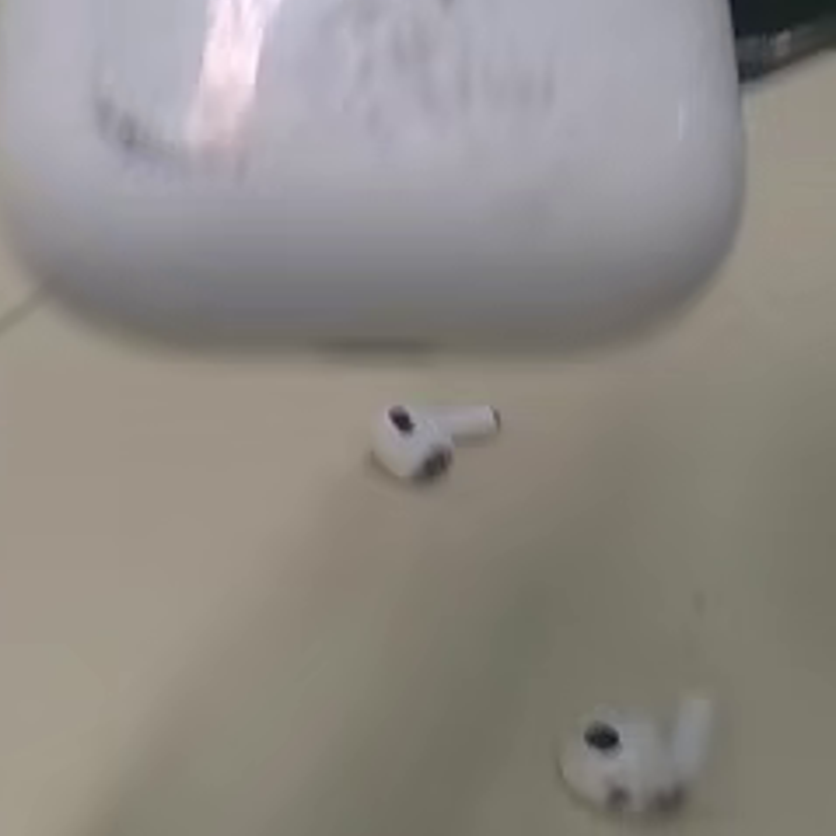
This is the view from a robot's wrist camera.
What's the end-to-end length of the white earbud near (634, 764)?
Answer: 0.9 in.
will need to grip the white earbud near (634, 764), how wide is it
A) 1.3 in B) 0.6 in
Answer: B
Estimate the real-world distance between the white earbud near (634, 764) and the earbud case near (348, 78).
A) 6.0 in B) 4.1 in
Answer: A
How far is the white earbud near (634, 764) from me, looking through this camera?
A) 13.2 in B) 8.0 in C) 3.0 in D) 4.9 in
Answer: B
